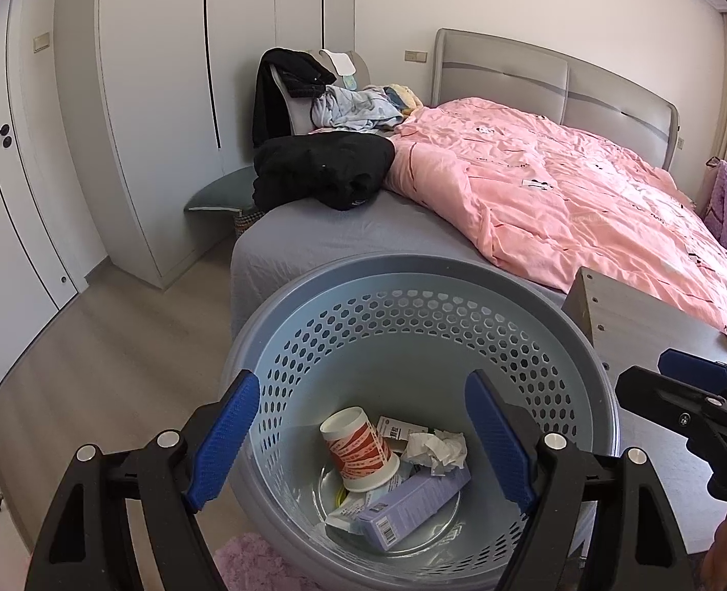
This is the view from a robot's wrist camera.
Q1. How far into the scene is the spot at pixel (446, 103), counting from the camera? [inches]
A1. 67.0 inches

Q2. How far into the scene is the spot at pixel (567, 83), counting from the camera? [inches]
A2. 55.2 inches

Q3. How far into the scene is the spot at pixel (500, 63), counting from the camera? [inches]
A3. 59.6 inches

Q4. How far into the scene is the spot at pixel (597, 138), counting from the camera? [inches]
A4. 56.4 inches

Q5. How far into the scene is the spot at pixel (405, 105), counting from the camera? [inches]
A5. 55.5 inches

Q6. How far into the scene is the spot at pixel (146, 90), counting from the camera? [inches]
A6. 29.9 inches

